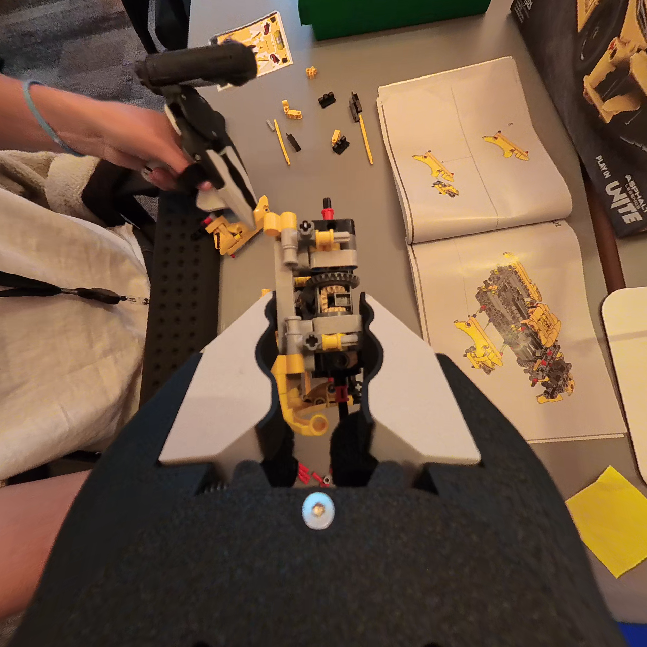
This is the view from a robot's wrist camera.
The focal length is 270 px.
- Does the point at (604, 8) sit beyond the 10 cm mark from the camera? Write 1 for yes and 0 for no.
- 1
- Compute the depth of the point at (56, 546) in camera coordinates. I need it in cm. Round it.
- The point at (56, 546) sits about 5 cm away.
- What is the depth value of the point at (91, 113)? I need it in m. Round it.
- That's 0.29 m.
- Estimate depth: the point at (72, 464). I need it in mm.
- That's 407 mm.
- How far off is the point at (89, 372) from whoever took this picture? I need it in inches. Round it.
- It's about 13 in away.
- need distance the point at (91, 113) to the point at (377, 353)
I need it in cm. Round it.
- 41 cm
